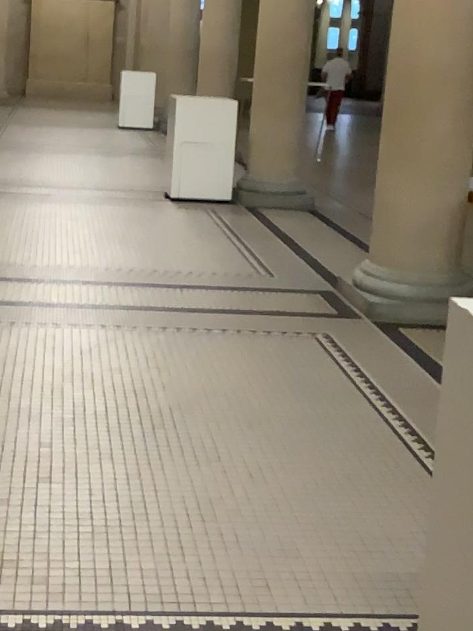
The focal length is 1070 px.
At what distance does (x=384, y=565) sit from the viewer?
10.8ft

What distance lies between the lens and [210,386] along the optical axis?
186 inches

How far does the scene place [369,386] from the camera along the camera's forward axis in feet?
16.1

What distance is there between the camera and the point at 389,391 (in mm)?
4850

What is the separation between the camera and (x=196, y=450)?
4.02 meters

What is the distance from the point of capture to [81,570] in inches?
121

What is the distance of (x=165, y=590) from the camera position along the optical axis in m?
3.03

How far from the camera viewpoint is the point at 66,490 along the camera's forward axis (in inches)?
141
